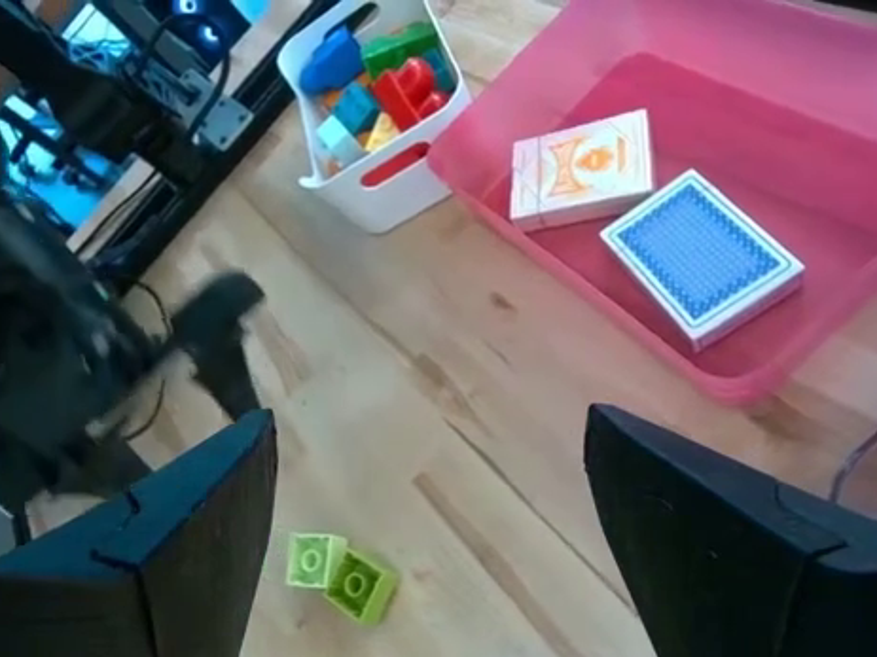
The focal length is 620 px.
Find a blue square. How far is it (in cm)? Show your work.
Position in the image: (694, 243)
Endpoints: (658, 286), (743, 220)
Apparent size = √((743 - 658)² + (286 - 220)²) = 108 px
Physical size ≈ 5.7 cm
Distance from the camera = focal length · physical size / apparent size = 620 · 5.7 / 108 = 32.7 cm
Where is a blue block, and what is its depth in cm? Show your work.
Position in the image: (336, 65)
Endpoints: (305, 93), (356, 42)
Apparent size = √((356 - 305)² + (93 - 42)²) = 72 px
Physical size ≈ 6.2 cm
Distance from the camera = focal length · physical size / apparent size = 620 · 6.2 / 72 = 53.4 cm
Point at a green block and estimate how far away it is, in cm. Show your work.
Position in the image: (360, 589)
Endpoints: (348, 614), (374, 563)
Apparent size = √((374 - 348)² + (614 - 563)²) = 57 px
Physical size ≈ 3.3 cm
Distance from the camera = focal length · physical size / apparent size = 620 · 3.3 / 57 = 35.9 cm
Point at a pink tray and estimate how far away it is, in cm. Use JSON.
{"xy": [824, 112], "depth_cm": 35.8}
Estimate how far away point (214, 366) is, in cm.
33.3
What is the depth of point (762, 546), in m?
0.06
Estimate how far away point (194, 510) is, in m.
0.07
